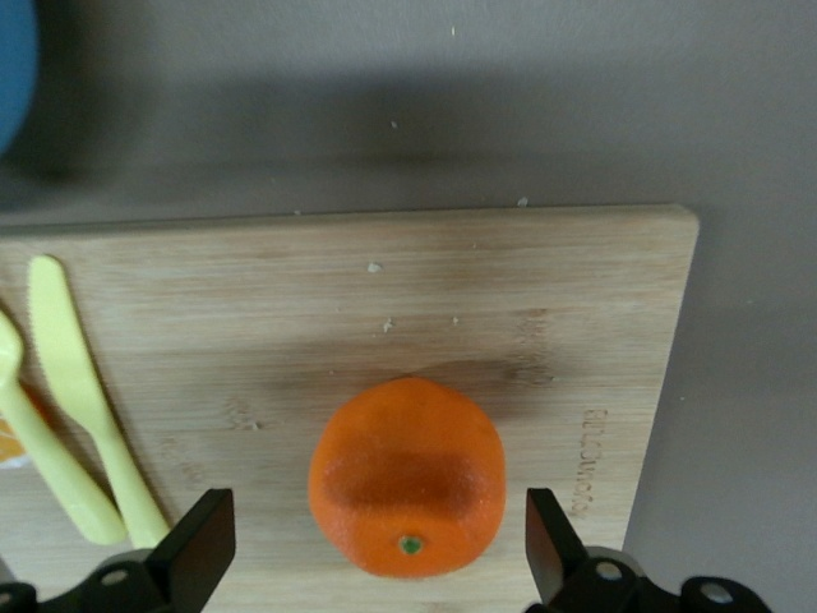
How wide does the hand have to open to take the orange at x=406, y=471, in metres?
Roughly 0.069 metres.
